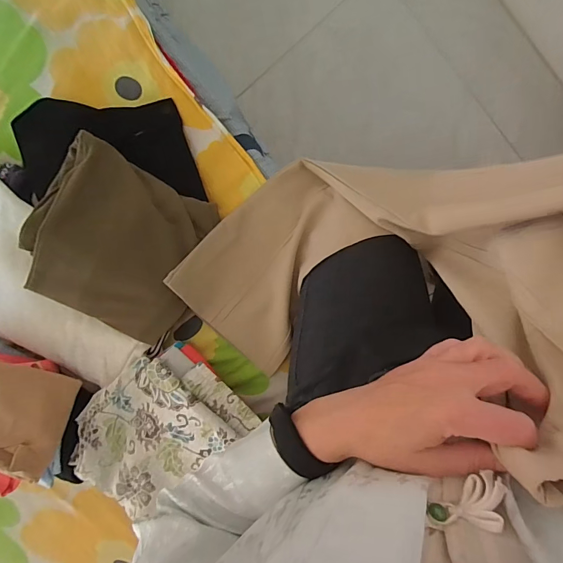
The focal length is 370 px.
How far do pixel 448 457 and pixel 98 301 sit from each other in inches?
20.66

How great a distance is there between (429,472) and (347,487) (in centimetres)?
5.6

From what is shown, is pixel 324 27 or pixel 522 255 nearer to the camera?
pixel 522 255

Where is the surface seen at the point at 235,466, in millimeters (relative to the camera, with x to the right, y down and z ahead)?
(-39, 158, 304)

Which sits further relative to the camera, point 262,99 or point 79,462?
point 262,99

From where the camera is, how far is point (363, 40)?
1068 mm

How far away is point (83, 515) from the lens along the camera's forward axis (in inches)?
30.24

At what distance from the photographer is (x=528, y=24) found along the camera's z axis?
3.332 ft

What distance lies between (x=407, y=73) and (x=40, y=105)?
0.91 m

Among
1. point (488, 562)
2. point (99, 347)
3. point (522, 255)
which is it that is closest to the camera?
point (488, 562)

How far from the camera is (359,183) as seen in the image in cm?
54.0

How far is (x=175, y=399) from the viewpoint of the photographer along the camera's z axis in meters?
0.58

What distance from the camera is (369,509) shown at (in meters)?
0.22

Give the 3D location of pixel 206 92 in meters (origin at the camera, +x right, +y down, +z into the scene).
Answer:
(-0.124, -0.307, 0.636)

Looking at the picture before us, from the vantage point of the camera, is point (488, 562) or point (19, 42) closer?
point (488, 562)

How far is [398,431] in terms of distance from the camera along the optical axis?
0.24 m

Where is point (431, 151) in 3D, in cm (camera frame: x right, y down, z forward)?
(42.5, -36.1, 107.7)

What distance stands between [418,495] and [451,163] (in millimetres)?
1043

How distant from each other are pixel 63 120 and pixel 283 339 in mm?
507

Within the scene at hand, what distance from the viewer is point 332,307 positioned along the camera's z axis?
1.729 feet

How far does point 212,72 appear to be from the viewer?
66.2cm

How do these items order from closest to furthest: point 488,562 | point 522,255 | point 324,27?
point 488,562
point 522,255
point 324,27

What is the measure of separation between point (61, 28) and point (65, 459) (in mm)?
733
